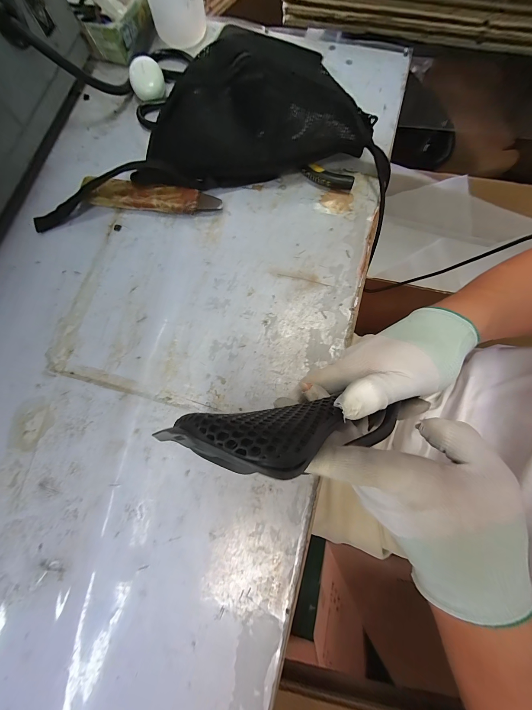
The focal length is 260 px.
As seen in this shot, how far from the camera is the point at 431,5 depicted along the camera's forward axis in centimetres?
36.6

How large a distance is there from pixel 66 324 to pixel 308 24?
571 mm

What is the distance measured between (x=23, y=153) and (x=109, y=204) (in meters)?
0.126

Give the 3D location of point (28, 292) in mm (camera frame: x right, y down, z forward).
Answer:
(-298, -79, 331)

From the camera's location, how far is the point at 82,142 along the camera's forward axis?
38.5 centimetres

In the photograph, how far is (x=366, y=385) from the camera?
0.627 ft

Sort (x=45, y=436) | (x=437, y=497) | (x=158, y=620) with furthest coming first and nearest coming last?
(x=45, y=436) → (x=158, y=620) → (x=437, y=497)

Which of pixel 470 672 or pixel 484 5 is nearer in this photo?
pixel 470 672

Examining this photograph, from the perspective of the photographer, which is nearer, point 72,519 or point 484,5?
point 72,519

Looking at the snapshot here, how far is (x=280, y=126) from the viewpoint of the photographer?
326 mm

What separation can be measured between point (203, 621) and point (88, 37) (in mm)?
762

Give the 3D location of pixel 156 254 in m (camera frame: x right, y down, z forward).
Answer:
(-0.141, -0.130, 0.341)

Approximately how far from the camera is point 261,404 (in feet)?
0.976

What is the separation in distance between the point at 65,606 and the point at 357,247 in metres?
0.497

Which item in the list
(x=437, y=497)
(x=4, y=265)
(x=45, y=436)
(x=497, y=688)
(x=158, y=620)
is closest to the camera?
(x=437, y=497)

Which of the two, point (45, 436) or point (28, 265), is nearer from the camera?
point (45, 436)

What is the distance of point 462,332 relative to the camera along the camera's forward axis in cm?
21.3

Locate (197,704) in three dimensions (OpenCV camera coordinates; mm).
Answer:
(-64, 322, 243)

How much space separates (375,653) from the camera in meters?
0.514

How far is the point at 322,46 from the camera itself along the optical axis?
40.5 cm

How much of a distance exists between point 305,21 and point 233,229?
0.368 meters

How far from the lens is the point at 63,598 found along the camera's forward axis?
0.257m

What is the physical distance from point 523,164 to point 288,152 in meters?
0.975
